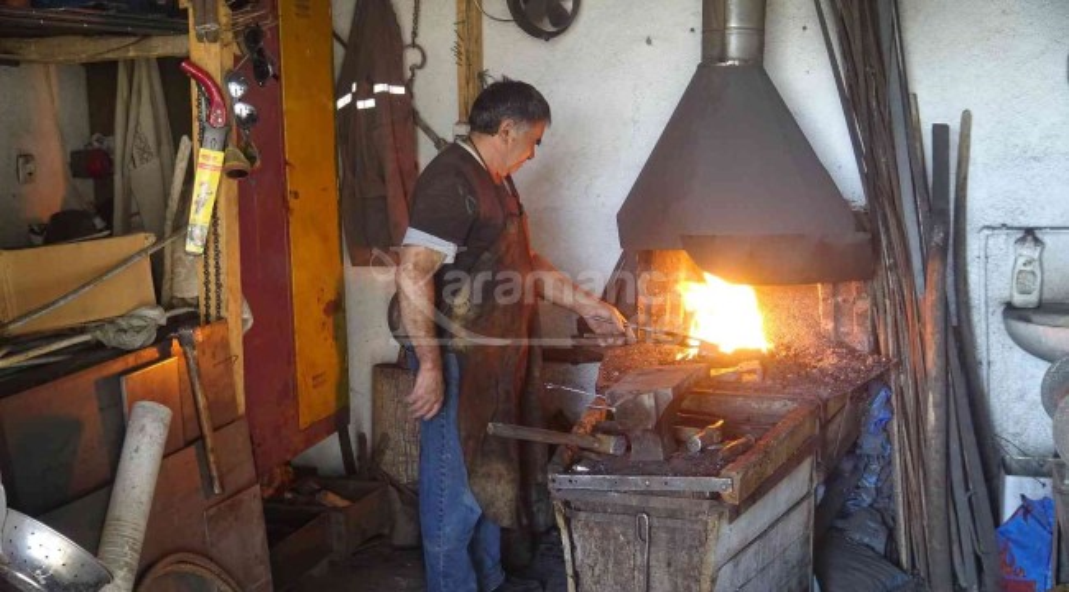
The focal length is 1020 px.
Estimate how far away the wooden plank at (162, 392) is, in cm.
311.7
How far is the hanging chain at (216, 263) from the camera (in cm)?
343.8
